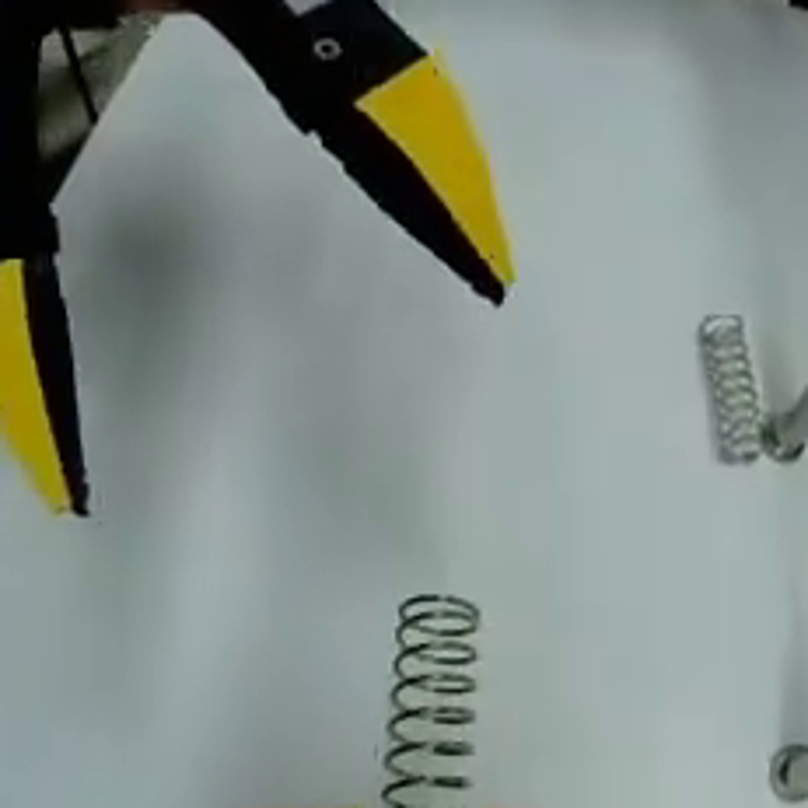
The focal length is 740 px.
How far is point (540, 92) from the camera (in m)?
0.294
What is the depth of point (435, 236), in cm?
14.2
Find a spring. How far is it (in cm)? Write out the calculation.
Pixel: (428, 729)
Endpoints: (384, 734), (472, 740)
Size in the image = sqrt((472 - 384)^2 + (740 - 734)^2) = 88 px
Actual size ≈ 2.4 cm
Distance from the camera = focal length * actual size / size in the image = 740 * 2.4 / 88 = 20.2 cm
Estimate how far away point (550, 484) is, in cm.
22.2
